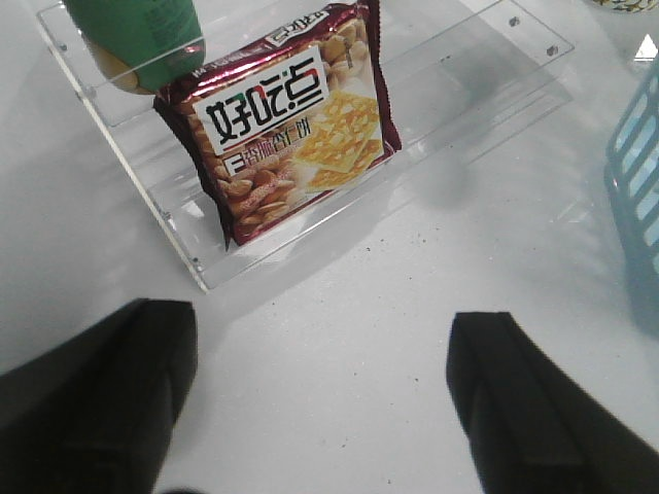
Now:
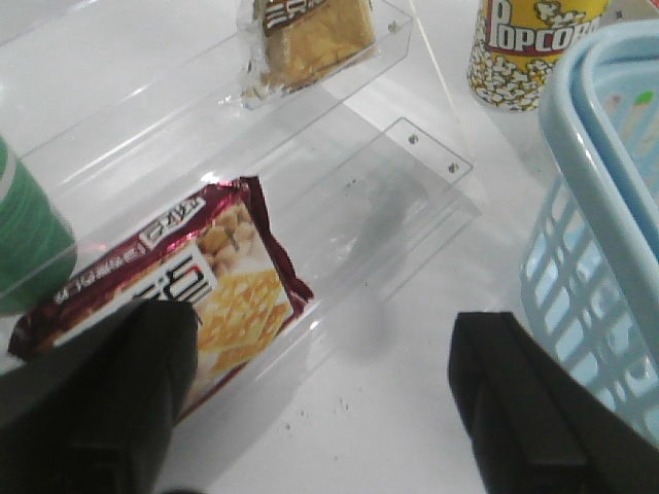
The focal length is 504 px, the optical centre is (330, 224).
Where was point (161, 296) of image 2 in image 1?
[282, 89]
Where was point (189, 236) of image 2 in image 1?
[313, 40]
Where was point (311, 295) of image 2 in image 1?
[399, 146]
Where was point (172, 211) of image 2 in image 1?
[296, 20]
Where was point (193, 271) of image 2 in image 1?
[311, 74]
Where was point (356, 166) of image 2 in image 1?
[452, 44]
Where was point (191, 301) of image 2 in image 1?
[304, 105]
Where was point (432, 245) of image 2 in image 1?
[520, 120]
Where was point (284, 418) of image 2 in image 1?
[365, 244]
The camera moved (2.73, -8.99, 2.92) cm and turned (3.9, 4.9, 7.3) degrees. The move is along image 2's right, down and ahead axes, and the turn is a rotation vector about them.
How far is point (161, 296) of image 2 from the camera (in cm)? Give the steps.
Same point in image 1: (282, 89)
Lens distortion: small
Corrected for the turn = (282, 89) rotated by (-3.9, -4.9, -7.3) degrees = (225, 133)
Disparity in y = 133 - 296 = -163 px
Pixels from centre = 133 - 224 = -91 px
Depth = (focal length × move down - pixels from centre × move ahead) / disparity = (504 × (-8.99) - (-91) × 2.92) / (-163) = (-4530.96 - (-265.72)) / (-163) = -4265.24 / (-163) = 26.2 cm
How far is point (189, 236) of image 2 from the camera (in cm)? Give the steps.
Same point in image 1: (313, 40)
Lens distortion: small
Corrected for the turn = (313, 40) rotated by (-3.9, -4.9, -7.3) degrees = (250, 83)
Disparity in y = 83 - 236 = -153 px
Pixels from centre = 83 - 224 = -141 px
Depth = (focal length × move down - pixels from centre × move ahead) / disparity = (504 × (-8.99) - (-141) × 2.92) / (-153) = (-4530.96 - (-411.72)) / (-153) = -4119.24 / (-153) = 26.9 cm
